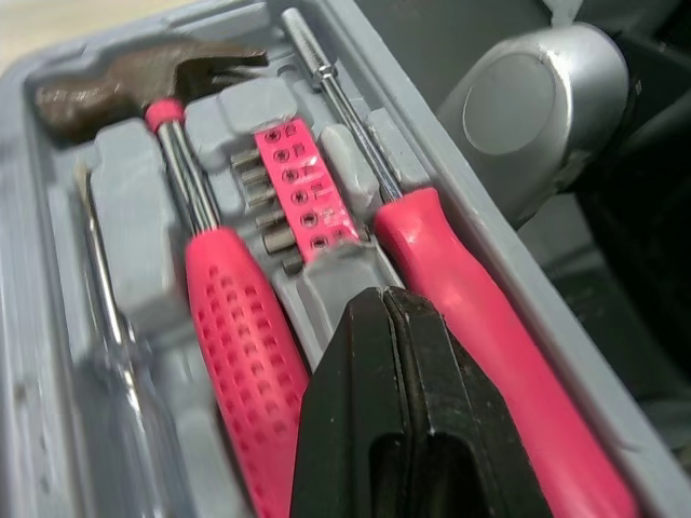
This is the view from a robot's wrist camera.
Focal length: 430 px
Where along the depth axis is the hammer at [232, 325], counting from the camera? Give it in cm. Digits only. 9.7
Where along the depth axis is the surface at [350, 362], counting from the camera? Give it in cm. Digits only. 6.7
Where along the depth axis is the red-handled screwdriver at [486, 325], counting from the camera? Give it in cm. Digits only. 9.5
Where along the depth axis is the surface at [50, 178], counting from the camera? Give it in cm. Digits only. 11.7
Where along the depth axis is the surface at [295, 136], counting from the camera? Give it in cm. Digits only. 11.6
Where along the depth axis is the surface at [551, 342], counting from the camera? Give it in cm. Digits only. 9.8
